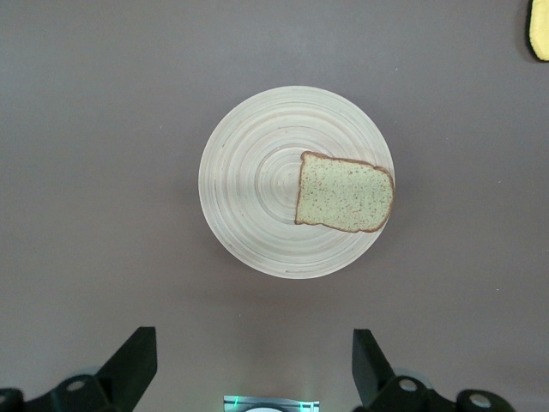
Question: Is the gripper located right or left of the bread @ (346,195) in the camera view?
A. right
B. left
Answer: B

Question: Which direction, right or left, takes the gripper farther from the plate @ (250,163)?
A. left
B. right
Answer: B

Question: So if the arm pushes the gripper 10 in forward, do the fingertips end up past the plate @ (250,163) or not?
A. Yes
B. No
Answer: B

